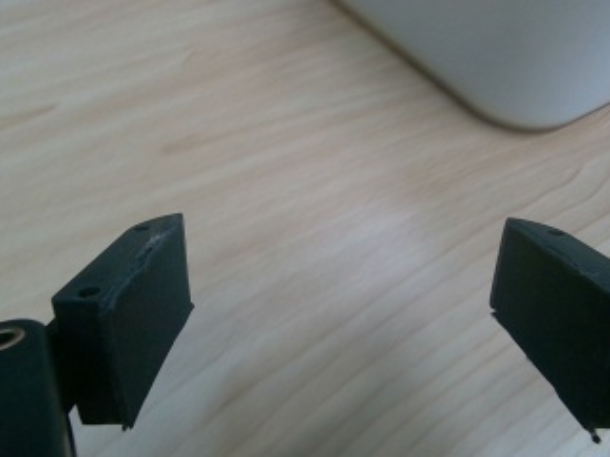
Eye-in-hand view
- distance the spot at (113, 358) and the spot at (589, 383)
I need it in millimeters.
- Around 82 mm, point to point.
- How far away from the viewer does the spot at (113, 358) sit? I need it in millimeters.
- 67 mm or so.
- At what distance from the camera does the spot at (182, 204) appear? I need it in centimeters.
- The spot at (182, 204) sits about 15.9 cm away.
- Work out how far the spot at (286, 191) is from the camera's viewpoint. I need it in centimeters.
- It's 16.3 cm away.
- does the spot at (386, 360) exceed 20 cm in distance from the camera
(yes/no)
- No
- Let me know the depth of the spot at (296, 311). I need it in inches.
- Close to 5.3 in.
